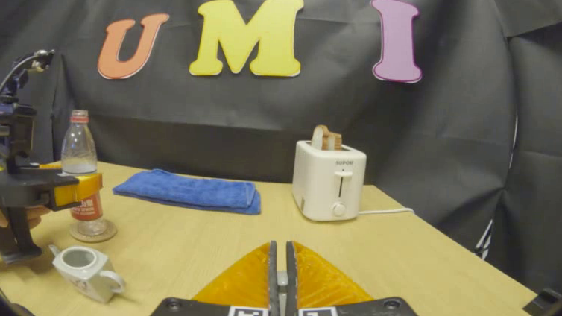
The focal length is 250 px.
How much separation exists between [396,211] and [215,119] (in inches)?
22.91

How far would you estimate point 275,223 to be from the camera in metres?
0.470

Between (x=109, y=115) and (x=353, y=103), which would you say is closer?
(x=353, y=103)

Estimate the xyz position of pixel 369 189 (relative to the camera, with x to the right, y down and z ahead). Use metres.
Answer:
(0.268, 0.114, 0.693)

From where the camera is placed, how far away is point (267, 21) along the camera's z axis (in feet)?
2.128

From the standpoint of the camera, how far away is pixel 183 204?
50.9 centimetres

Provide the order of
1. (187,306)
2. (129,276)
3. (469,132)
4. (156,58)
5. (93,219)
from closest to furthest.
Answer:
(187,306), (129,276), (93,219), (469,132), (156,58)

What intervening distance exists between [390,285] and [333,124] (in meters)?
0.518

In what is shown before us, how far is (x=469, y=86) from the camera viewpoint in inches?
20.95

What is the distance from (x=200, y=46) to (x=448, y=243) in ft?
2.992

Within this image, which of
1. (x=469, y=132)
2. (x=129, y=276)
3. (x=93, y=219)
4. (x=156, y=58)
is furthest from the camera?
(x=156, y=58)

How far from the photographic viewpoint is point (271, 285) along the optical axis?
0.099m

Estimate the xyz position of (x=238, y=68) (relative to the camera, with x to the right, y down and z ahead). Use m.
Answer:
(-0.131, -0.310, 0.681)

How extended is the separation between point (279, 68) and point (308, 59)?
93mm

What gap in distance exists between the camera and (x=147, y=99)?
2.351 ft

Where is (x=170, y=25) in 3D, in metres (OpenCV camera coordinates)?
(-0.419, -0.547, 0.695)

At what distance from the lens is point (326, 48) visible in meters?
0.633

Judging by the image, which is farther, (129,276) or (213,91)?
(213,91)

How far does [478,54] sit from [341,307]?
0.853 metres

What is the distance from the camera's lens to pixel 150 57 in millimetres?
707

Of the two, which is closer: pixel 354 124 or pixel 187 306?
pixel 187 306

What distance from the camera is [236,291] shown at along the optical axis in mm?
92

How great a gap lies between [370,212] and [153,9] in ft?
3.688
